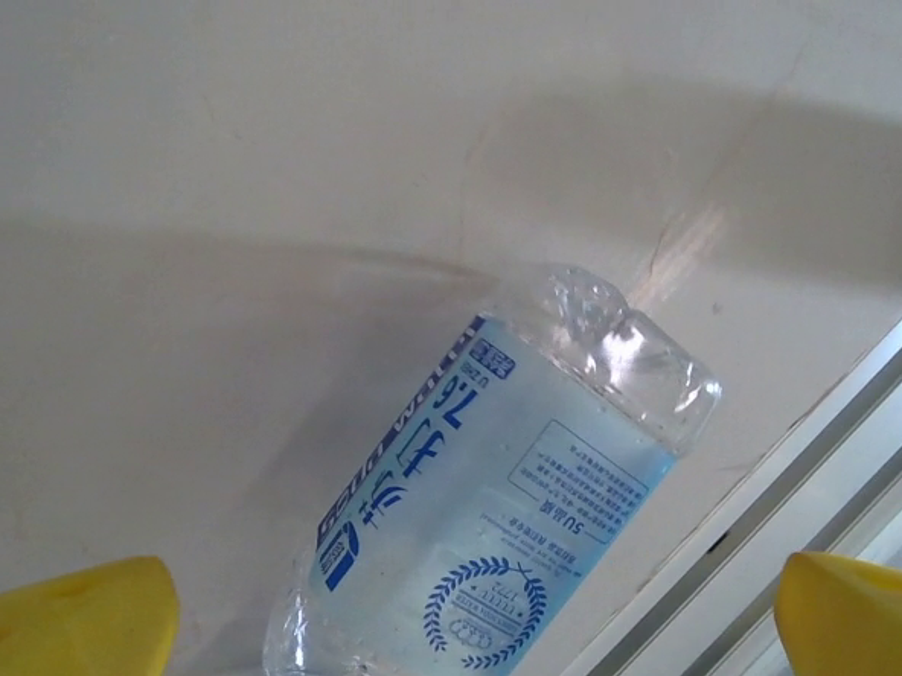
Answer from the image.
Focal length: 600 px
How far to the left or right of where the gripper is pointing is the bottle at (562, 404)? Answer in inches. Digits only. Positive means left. -0.8
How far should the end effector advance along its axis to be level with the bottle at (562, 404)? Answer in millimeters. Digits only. 44
